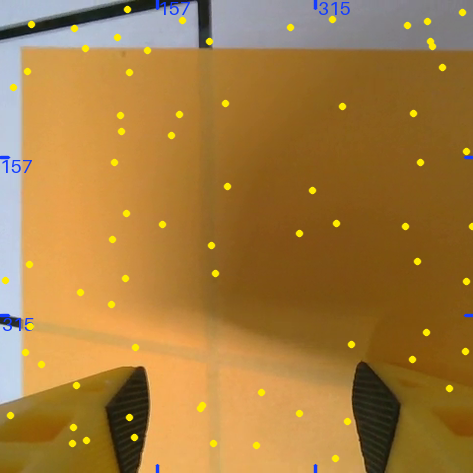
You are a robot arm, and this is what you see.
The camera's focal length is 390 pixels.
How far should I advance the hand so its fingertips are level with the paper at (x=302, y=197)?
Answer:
2.5 cm
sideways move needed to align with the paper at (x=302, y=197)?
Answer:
Right 1.3 cm
